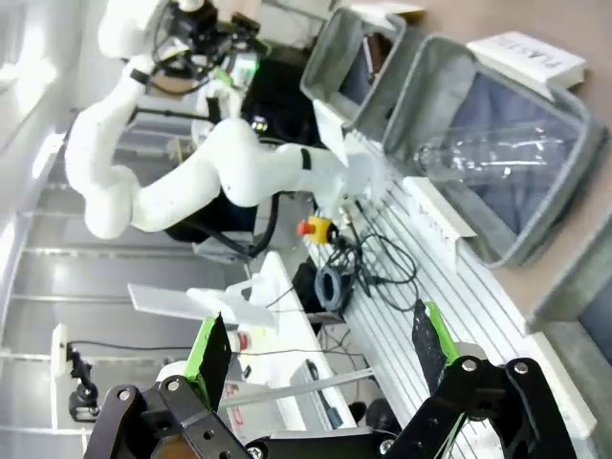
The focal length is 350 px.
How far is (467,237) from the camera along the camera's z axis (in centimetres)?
40.9

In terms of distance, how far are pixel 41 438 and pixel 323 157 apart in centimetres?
273.4

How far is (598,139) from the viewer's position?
0.27 metres

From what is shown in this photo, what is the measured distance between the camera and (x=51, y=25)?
2519 millimetres

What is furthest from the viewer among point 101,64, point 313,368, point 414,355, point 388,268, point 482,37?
point 101,64

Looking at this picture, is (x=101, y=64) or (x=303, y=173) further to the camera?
(x=101, y=64)

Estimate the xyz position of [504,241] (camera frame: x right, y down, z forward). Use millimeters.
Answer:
(266, 6, 417)

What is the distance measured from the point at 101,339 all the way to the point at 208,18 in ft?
9.14

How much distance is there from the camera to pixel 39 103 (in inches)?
113.11

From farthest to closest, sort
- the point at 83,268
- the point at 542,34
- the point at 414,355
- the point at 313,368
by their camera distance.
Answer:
1. the point at 83,268
2. the point at 313,368
3. the point at 414,355
4. the point at 542,34

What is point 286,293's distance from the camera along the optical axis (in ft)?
3.43

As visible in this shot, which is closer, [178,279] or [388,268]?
[388,268]

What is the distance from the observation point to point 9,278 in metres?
2.21

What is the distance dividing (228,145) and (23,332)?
275.7cm

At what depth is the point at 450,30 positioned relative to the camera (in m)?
0.49

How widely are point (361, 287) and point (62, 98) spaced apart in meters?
5.00

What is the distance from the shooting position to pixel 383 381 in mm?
832

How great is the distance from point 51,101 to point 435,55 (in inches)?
183.24

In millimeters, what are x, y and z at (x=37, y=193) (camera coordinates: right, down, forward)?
(-2971, -481, 3014)

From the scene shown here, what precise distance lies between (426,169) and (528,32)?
0.28 m

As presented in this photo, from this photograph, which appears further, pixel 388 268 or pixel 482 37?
pixel 388 268

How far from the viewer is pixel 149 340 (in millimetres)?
2655

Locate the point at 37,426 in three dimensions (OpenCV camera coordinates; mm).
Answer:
(-1989, 1404, 1725)
